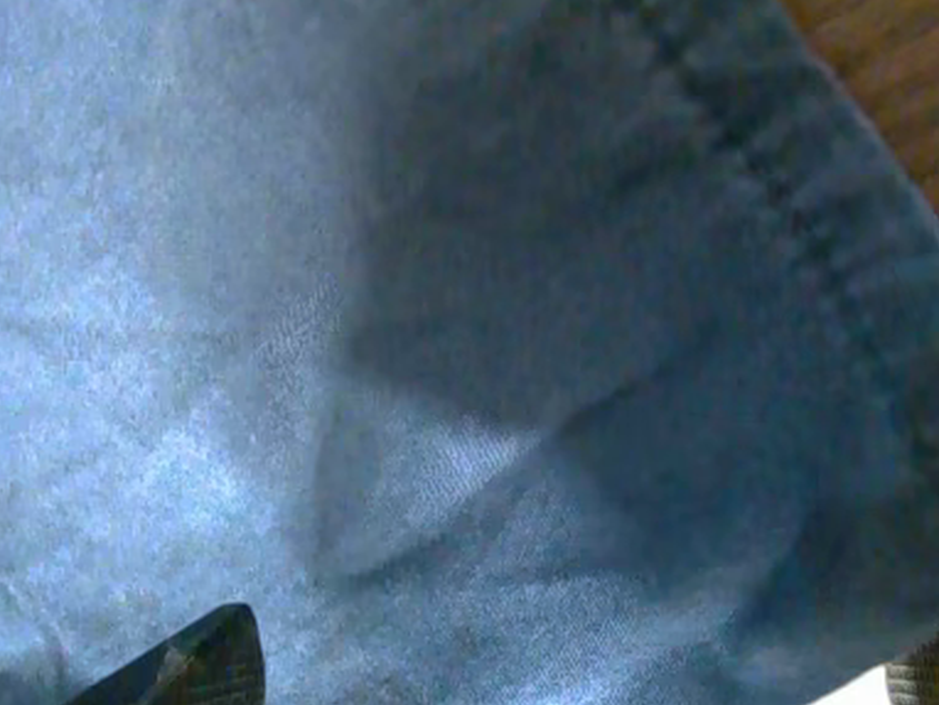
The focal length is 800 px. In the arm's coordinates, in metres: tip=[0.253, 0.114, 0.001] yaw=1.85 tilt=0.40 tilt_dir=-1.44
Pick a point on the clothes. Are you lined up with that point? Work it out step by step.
Clothes: at (411, 308)
Where the gripper would land: (605, 614)
Gap right in the image ≈ -0.029 m
Gap up in the image ≈ 0.038 m
Image right, in the arm's axes = (cos(yaw), sin(yaw)) = (cos(1.85), sin(1.85)) = (-0.276, 0.961)
Image up, in the arm's axes = (-sin(yaw), cos(yaw)) = (-0.961, -0.276)
Move = gap right · image right + gap up · image up = -0.029 · (-0.276, 0.961) + 0.038 · (-0.961, -0.276) = (-0.029, -0.038) m
Goal = tip + move = (0.253, 0.114) + (-0.029, -0.038) = (0.224, 0.076) m
Distance to move = √((-0.029)² + (-0.038)²) = 0.048 m
Lined up (within 0.02 m)? 0.048 ≥ 0.02, so no
